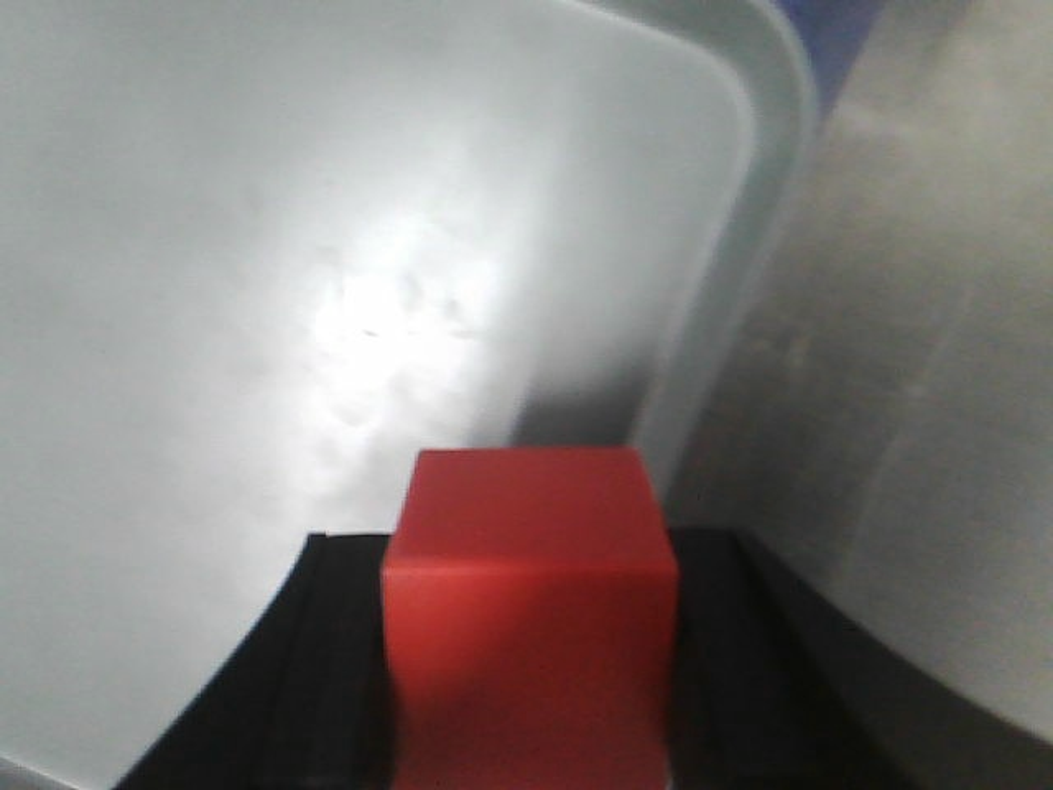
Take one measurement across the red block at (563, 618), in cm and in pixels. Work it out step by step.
Real size ≈ 3.3 cm
Edges: (385, 618), (673, 618)
Size in the image = 673 − 385 = 288 px
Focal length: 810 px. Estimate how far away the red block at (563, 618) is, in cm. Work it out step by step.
Distance = focal length × real size / size in the image = 810 × 3.3 / 288 = 9.3 cm
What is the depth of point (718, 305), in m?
0.20
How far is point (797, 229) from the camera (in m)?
0.20
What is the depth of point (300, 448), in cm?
20.2
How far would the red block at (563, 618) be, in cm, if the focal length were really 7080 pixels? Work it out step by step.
Distance = focal length × real size / size in the image = 7080 × 3.3 / 288 = 81.1 cm
